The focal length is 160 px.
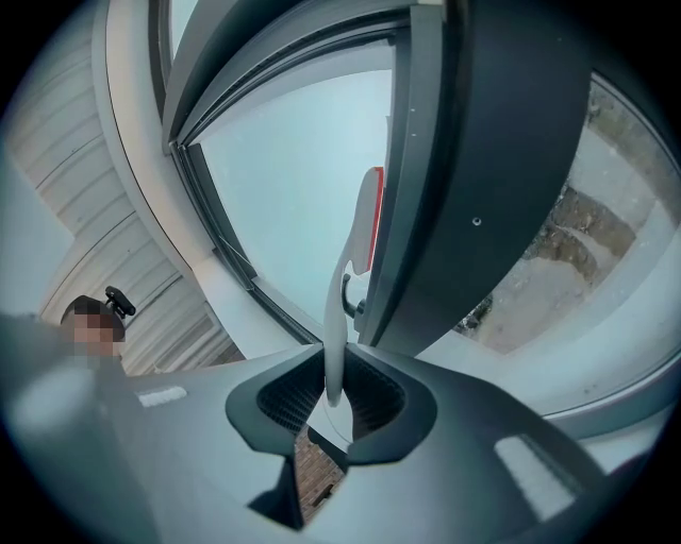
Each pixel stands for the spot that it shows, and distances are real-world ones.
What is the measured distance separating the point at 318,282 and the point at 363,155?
0.320m

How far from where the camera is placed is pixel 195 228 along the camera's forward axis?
3.281ft

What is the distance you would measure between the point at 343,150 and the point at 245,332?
923mm

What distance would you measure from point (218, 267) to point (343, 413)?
126.2cm

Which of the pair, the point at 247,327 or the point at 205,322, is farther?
the point at 205,322

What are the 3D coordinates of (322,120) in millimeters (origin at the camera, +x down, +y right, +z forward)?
(-171, -16, 148)

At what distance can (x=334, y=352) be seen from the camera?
0.322 feet

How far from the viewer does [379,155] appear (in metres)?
0.140

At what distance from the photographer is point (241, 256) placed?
0.780 metres

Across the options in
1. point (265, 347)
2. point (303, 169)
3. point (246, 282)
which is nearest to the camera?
point (303, 169)

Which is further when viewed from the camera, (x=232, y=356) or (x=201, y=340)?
(x=232, y=356)

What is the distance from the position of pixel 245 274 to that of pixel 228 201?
44.5 centimetres

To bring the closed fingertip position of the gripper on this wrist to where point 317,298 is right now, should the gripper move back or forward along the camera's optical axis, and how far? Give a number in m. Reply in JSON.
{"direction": "forward", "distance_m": 0.389}

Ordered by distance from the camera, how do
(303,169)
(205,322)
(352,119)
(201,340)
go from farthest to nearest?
(205,322) > (201,340) > (303,169) > (352,119)

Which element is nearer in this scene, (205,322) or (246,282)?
(246,282)

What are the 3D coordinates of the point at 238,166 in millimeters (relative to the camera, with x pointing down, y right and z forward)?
(-253, -247, 327)

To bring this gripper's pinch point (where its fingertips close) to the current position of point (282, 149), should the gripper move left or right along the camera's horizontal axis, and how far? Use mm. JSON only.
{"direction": "left", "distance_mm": 80}

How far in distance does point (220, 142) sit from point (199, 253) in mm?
1180

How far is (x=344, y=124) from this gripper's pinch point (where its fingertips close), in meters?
0.208

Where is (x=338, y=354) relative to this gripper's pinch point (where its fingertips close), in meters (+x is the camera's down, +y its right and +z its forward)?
(0.005, 0.008, -0.009)

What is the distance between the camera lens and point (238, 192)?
0.413m

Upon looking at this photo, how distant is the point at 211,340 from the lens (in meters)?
1.374

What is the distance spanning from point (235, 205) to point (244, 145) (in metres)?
0.278

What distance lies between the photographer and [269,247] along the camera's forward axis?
0.497 m

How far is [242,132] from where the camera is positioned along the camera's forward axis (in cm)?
24.2

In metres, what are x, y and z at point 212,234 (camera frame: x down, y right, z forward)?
(-0.141, -0.546, 0.590)

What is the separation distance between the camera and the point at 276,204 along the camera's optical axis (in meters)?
0.322
